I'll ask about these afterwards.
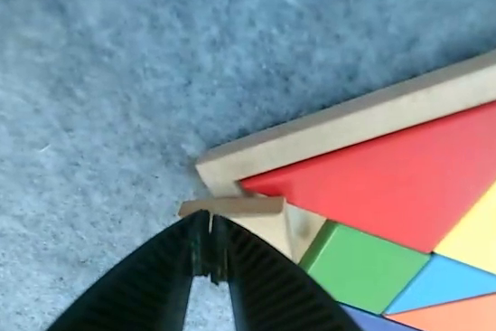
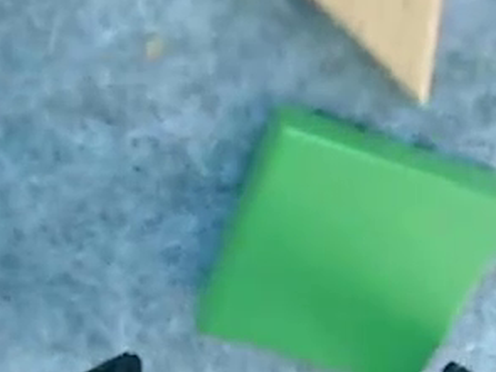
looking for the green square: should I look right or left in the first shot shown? Right.
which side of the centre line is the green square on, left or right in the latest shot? Right.
